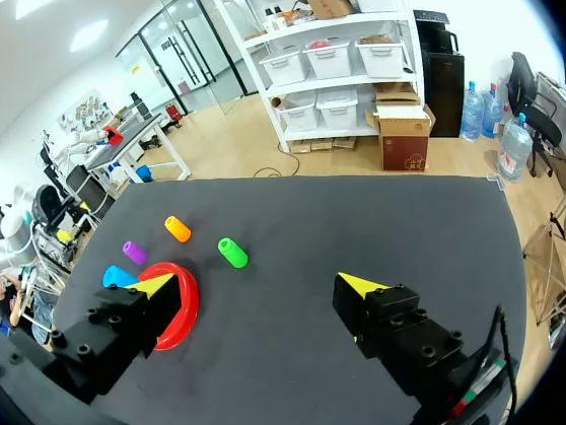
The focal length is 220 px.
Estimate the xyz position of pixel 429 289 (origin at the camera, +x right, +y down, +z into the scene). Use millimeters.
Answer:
(194, 102, 220)

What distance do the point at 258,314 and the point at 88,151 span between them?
2773 millimetres

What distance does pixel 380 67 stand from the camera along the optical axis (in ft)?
3.247

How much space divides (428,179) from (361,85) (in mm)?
1525

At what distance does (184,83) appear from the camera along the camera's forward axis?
3.693 meters

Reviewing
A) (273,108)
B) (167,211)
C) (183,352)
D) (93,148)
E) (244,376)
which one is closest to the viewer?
(244,376)

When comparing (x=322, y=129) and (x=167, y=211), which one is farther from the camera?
(x=322, y=129)

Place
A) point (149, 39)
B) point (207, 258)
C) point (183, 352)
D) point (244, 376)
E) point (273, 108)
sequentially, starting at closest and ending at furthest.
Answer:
1. point (244, 376)
2. point (183, 352)
3. point (207, 258)
4. point (273, 108)
5. point (149, 39)

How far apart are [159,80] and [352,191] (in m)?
5.186

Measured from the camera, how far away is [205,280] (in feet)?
1.115

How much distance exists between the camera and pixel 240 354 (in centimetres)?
24.3

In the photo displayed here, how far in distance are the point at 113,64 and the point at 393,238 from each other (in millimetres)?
5949

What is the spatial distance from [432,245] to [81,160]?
9.313ft

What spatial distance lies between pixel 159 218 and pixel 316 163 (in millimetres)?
1333

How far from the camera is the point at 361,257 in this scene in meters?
0.285

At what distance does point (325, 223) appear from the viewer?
1.122ft

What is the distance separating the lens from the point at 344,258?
29.4 centimetres

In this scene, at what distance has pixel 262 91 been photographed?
4.650 ft

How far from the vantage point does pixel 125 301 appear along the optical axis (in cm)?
5.8

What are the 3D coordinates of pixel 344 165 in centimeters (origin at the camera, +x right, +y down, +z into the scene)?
(45.8, -34.0, 152.0)

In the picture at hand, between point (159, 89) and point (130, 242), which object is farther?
point (159, 89)

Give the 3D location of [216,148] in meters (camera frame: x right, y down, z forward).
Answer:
(-0.774, -0.752, 2.360)
